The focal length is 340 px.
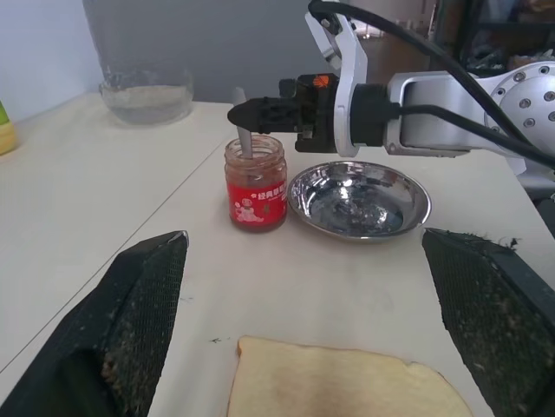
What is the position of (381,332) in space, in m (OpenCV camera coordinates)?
(0.073, 0.084, 0.238)

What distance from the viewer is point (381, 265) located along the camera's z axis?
0.962 feet

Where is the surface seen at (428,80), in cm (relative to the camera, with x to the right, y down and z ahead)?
(9.6, -8.4, 21.4)

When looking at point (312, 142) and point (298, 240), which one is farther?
point (298, 240)

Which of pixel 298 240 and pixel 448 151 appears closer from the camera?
pixel 448 151

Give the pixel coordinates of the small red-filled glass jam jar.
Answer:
(256, 182)

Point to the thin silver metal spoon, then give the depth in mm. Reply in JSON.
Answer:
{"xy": [244, 142], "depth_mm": 295}

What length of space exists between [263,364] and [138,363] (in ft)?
0.518

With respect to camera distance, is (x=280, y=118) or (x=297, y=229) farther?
(x=297, y=229)

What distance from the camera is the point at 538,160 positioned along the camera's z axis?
0.185 meters

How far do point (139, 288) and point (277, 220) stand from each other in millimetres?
264

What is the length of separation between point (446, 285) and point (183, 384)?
0.183 metres

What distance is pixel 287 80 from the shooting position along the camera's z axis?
25.5cm

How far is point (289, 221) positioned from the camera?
347 millimetres

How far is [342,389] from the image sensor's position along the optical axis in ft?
0.638

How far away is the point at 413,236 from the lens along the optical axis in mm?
322

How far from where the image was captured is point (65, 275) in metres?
0.293

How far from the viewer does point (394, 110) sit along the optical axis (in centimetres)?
22.3
